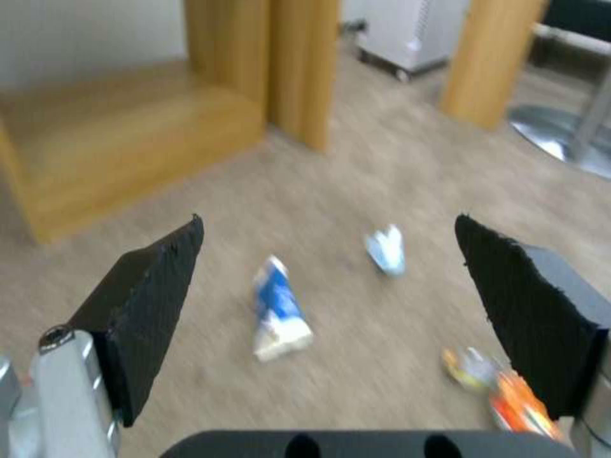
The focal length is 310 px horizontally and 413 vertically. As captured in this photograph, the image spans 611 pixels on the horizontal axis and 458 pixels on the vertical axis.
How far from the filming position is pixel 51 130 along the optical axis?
0.656 meters

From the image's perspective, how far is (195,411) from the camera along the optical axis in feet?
1.409

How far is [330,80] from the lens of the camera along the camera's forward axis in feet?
2.723

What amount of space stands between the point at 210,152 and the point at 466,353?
671mm

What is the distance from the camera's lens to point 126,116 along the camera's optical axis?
2.410ft

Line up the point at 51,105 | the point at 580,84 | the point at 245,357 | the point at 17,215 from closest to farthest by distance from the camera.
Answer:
the point at 245,357 → the point at 17,215 → the point at 51,105 → the point at 580,84

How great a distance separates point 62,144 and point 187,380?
47.7 cm

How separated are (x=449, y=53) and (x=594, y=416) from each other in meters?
1.870

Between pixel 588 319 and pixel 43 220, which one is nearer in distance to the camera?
pixel 588 319

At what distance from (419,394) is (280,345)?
229 mm

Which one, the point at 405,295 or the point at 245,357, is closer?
the point at 245,357

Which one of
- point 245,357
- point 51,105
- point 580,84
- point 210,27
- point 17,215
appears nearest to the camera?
point 245,357

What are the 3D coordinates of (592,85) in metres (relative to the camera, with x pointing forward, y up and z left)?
(1.855, 0.644, -1.709)

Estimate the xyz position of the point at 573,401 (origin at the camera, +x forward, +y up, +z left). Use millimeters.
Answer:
(78, -33, -68)

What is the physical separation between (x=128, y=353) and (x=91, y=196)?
671 mm

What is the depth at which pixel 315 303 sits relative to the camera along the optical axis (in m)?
0.575

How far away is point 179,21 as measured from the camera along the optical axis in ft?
3.599

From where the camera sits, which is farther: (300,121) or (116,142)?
(300,121)

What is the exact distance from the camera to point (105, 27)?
0.934 meters

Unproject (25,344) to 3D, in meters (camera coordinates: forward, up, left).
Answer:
(0.448, -0.130, 0.420)

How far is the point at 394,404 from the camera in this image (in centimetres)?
47.5

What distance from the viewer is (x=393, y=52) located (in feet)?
4.676

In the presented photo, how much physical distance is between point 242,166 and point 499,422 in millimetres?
681
